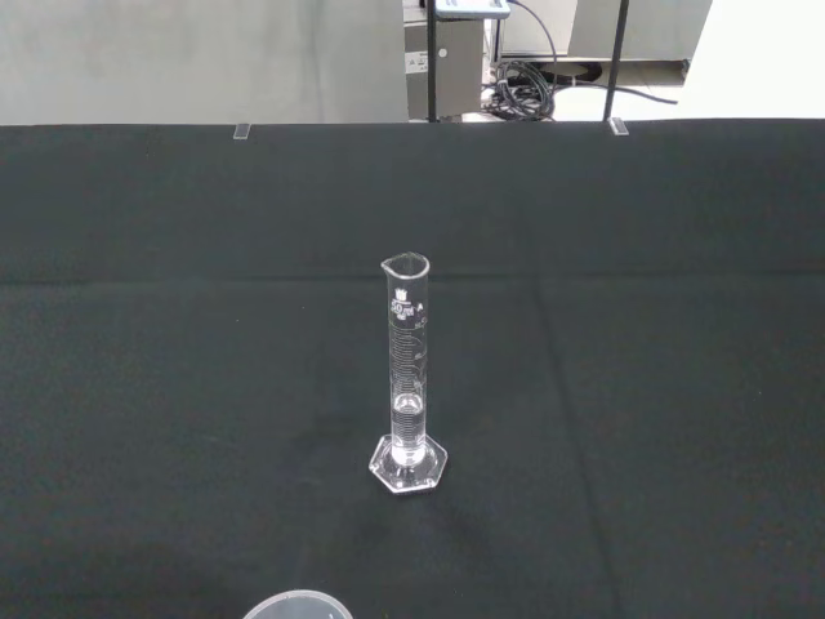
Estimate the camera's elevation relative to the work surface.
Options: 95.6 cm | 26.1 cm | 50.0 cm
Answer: 50.0 cm
